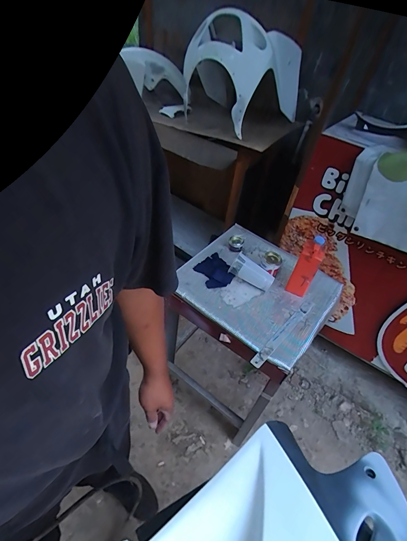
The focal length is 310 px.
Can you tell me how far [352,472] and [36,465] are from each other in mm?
600

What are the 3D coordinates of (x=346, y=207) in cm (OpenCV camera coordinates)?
(54.4, -24.2, 116.8)

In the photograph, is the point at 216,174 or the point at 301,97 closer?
the point at 301,97

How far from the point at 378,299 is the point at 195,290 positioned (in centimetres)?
82.7

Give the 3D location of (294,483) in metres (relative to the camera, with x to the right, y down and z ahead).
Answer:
(0.173, 0.407, 0.584)

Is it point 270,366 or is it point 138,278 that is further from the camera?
point 270,366

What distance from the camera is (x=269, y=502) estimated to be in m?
0.56

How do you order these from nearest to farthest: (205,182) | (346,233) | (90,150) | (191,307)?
(90,150) → (191,307) → (346,233) → (205,182)

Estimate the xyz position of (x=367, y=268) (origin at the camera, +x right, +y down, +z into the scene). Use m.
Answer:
(0.683, -0.009, 1.277)

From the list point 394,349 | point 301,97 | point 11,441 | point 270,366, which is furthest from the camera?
point 301,97

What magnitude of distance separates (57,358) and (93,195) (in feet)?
0.45

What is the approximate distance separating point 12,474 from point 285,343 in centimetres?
79.1

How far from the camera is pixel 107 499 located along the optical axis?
120.2 centimetres

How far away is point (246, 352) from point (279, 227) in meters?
0.90

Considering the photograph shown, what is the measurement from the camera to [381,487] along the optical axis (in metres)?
0.60

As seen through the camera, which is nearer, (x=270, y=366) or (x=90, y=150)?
(x=90, y=150)

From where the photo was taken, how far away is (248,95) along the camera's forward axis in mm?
1177

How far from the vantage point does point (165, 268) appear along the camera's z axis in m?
0.44

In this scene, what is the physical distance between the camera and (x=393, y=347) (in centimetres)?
136.5

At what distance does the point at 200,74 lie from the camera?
138.6cm

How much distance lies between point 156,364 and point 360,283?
106.2cm

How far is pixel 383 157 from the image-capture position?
96.7 cm

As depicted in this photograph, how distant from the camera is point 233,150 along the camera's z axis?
1337mm
